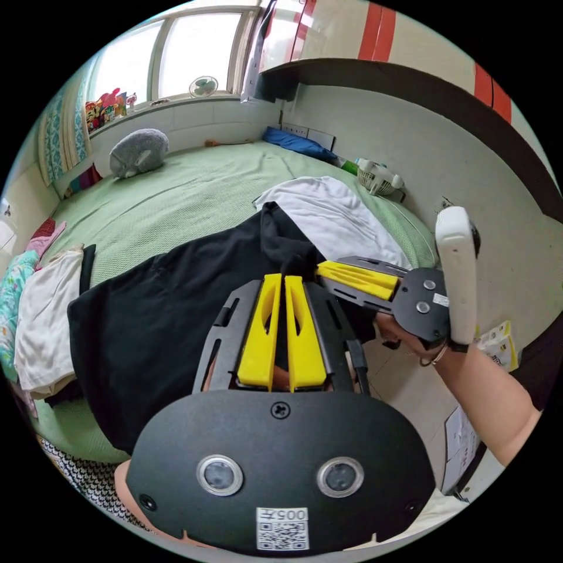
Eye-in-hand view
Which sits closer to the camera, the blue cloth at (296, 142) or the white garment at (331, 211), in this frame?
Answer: the white garment
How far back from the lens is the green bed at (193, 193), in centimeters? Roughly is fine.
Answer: 59 cm
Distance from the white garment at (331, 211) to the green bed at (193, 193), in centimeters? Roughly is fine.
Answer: 58 cm
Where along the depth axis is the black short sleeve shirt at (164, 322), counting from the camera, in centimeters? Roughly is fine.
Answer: 29 cm
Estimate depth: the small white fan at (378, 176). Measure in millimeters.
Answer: 794 mm
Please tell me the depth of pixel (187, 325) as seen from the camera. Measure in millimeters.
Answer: 300 mm
